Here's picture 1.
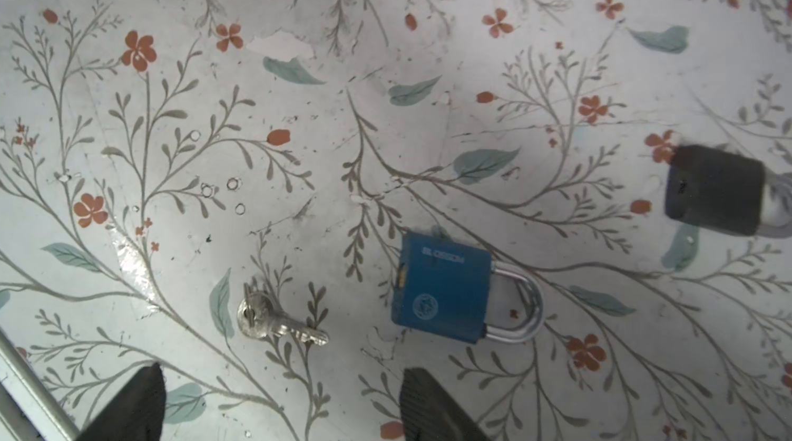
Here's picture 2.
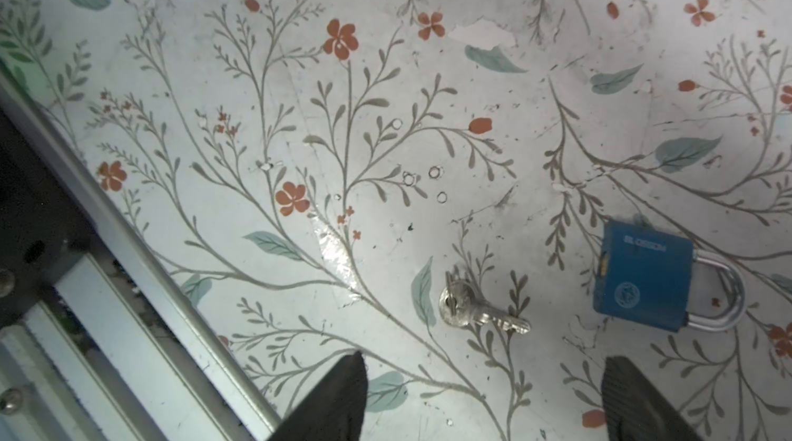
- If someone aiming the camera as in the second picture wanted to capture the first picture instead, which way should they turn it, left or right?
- right
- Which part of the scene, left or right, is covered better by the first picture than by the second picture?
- right
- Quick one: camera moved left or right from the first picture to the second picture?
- left
